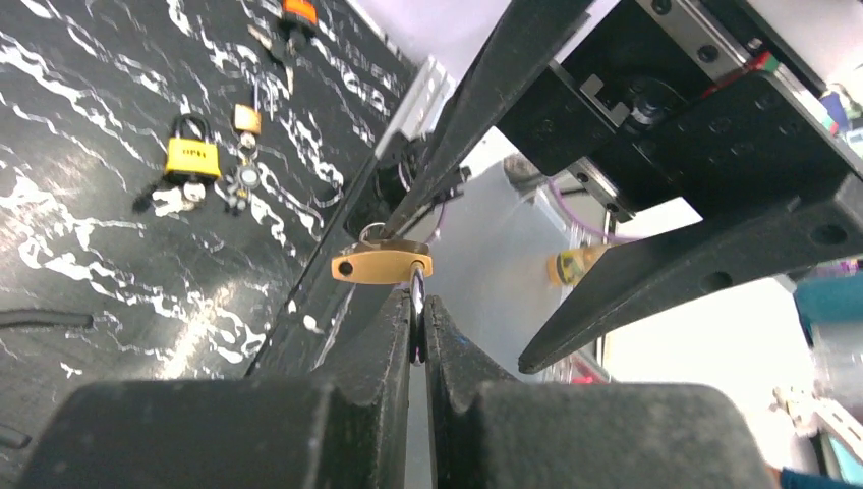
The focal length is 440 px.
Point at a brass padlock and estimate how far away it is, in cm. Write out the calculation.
Location: (376, 262)
Opposite edges: (330, 264), (431, 260)
Span in pixels = √((431 − 330)² + (264 − 260)²) = 101 px
Actual span ≈ 3.7 cm
Distance from the camera = focal length × actual span / span in pixels = 440 × 3.7 / 101 = 16.1 cm
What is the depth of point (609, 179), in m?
0.20
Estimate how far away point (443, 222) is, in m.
0.71
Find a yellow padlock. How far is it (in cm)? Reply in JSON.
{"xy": [192, 153], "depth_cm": 43.0}
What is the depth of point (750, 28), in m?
0.12
